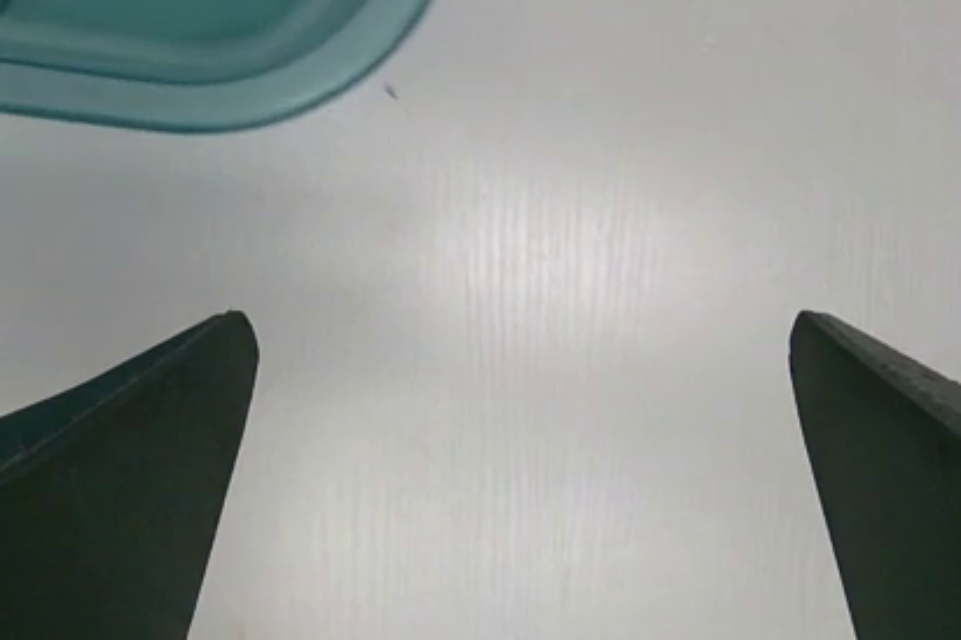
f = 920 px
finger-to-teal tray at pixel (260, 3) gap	233mm
